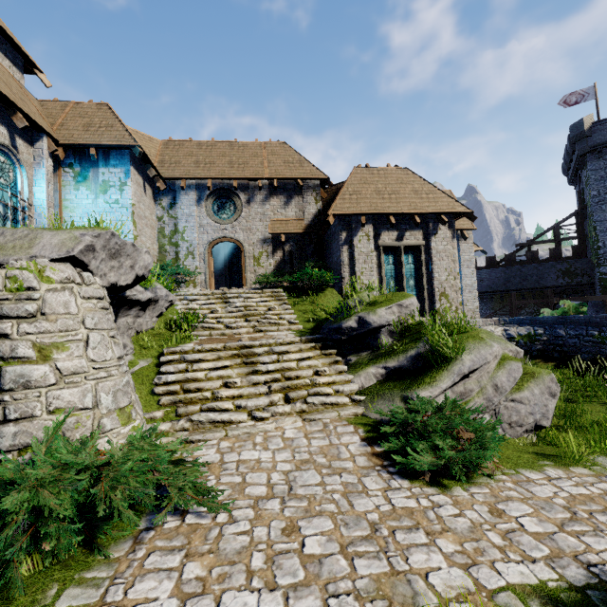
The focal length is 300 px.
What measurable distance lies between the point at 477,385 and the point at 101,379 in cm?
747

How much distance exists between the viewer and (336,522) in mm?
3844

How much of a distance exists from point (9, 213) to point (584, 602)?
15.2 m

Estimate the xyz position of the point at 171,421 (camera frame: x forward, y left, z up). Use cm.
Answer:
(630, 275, -245)

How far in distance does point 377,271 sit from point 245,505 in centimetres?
1192

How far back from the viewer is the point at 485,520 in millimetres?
3926

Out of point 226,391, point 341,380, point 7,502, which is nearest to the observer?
point 7,502

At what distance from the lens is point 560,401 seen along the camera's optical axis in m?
10.2

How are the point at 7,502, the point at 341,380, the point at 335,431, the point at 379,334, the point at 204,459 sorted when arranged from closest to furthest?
the point at 7,502 → the point at 204,459 → the point at 335,431 → the point at 341,380 → the point at 379,334

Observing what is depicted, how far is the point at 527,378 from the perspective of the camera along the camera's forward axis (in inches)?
300

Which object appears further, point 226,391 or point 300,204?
point 300,204

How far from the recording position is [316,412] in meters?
6.94

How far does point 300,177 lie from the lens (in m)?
16.6

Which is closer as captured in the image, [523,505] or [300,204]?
[523,505]

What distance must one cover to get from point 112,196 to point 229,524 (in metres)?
13.7

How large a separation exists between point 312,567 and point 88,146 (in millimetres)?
15839

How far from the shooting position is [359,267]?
46.1 feet

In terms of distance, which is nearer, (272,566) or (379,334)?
(272,566)

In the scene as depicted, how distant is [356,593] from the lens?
9.35 ft

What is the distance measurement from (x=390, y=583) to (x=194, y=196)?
17.0 m

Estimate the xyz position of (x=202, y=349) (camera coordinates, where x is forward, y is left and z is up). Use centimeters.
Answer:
(843, 281, -128)

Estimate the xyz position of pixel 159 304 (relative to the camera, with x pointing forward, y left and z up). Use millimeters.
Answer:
(9766, 4623, -46)

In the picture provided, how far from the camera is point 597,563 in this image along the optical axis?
3227 millimetres
